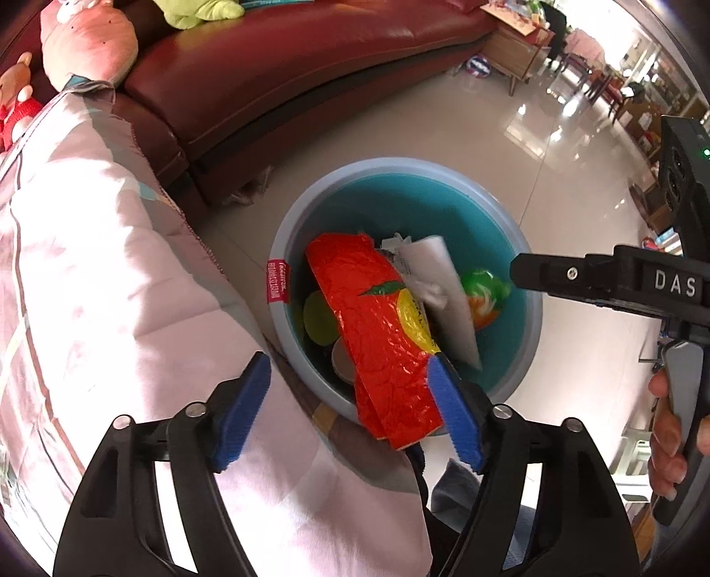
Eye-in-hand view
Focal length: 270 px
<question>Please estimate how far the point seen at (439,292) lies from the point at (306,112). I need it in millimetres. Just the number.</question>
<answer>555</answer>
<question>Between the point seen at (530,319) and the red wrapper seen at (382,337), how far is it, in millimetres? Just the number.</question>
<answer>139</answer>
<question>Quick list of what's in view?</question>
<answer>bin, red wrapper, white tissue, sofa, plush toys, pale quilted fabric, gripper, a hand</answer>
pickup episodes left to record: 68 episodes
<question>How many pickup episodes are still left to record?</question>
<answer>There are 68 episodes left to record.</answer>
<question>In this picture, how far from the camera is the point at (283,342), in millimetres? Just the number.</question>
<answer>173</answer>
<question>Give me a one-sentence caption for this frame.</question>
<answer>A gripper with blue finger pads is positioned over a round bin of trash in a living room.</answer>
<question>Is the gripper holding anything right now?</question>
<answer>No clear grasp: the jaws are open, with the red wrapper lying in the bin just beyond them.</answer>
<question>Estimate the distance from the camera to the point seen at (439,292). I need it in millimetres. Just the number.</question>
<answer>223</answer>
